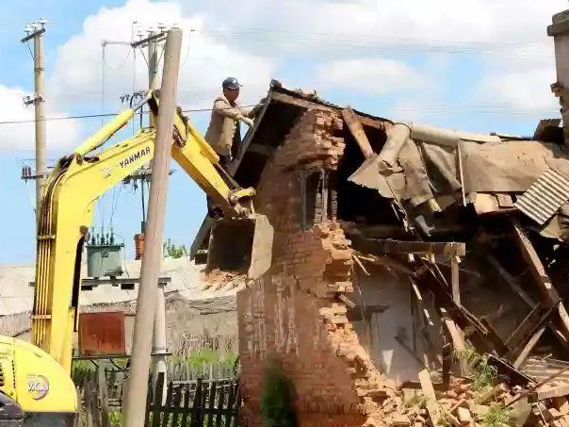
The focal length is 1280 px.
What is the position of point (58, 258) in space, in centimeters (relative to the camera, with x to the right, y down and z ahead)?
(-242, 49, 1375)

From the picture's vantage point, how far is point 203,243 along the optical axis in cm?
1831

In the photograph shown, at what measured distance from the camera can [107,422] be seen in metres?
21.5

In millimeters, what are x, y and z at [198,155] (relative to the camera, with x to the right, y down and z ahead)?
(-1027, -696, 15286)

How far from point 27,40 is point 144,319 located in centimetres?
2223

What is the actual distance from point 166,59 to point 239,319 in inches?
246

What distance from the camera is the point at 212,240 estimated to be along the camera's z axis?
1717 cm

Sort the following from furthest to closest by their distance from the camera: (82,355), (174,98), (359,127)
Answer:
(82,355) > (359,127) > (174,98)

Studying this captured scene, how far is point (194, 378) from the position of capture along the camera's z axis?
938 inches

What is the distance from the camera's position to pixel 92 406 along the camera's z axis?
21.7 meters

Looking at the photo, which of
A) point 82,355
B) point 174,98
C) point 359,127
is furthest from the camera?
point 82,355

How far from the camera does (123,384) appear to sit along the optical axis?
70.8 feet

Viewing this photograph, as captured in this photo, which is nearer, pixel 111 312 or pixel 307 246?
pixel 307 246

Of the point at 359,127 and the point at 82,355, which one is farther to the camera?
the point at 82,355

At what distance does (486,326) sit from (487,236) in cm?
120

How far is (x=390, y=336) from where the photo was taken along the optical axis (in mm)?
16224

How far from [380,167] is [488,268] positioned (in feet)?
7.50

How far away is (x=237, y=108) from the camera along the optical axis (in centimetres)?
1726

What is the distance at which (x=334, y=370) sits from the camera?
15.6m

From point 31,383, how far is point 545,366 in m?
6.20

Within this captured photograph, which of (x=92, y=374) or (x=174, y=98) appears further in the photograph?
(x=92, y=374)

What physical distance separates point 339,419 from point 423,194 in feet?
9.60

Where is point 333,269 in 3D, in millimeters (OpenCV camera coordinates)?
(606, 681, 15768)
